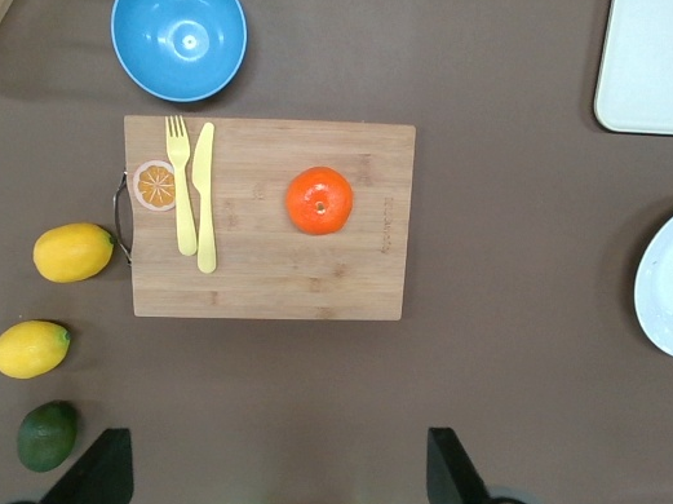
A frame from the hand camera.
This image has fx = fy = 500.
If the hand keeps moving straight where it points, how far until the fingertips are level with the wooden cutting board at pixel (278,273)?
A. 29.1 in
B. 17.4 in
B
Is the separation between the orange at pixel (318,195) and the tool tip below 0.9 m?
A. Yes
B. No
A
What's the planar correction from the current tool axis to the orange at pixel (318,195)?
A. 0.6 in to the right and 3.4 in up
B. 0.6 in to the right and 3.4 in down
A
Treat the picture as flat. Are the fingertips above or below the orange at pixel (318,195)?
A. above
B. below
B
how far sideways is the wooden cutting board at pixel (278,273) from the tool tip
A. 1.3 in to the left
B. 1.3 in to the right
A
